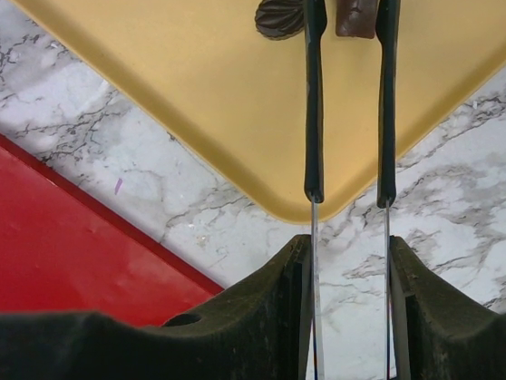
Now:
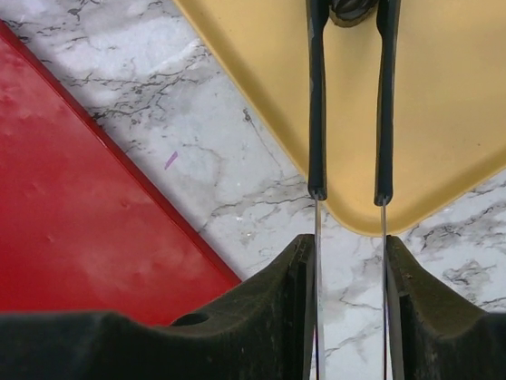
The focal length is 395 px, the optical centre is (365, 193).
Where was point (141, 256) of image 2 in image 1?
[117, 270]
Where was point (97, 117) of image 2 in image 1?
[45, 160]
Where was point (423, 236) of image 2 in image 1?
[361, 214]
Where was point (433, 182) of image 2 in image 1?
[358, 165]
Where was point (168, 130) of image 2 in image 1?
[107, 160]
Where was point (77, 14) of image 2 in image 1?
[0, 75]
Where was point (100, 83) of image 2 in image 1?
[38, 131]
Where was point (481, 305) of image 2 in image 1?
[435, 268]
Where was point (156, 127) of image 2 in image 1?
[97, 160]
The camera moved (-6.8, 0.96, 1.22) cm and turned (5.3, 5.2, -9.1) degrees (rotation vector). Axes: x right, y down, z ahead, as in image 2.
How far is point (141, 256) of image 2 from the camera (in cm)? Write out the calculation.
In image 1: (117, 270)
Lens distortion: small
Corrected for the turn = (117, 270) rotated by (-5.3, -5.2, 9.1) degrees = (45, 268)
Parallax in x = 45 - 141 = -96 px
Pixels from centre = 45 - 365 = -320 px
Depth = (focal length * move right - pixels from centre * move ahead) / parallax = (395 * (-6.8) - (-320) * 1.22) / (-96) = (-2686 - (-390.4)) / (-96) = -2295.6 / (-96) = 23.9 cm
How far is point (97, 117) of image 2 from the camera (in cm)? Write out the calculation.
In image 1: (45, 160)
Lens distortion: small
Corrected for the turn = (45, 160) rotated by (-5.3, -5.2, 9.1) degrees = (-8, 139)
Parallax in x = -8 - 97 = -105 px
Pixels from centre = -8 - 365 = -373 px
Depth = (focal length * move right - pixels from centre * move ahead) / parallax = (395 * (-6.8) - (-373) * 1.22) / (-105) = (-2686 - (-455.06)) / (-105) = -2230.94 / (-105) = 21.2 cm
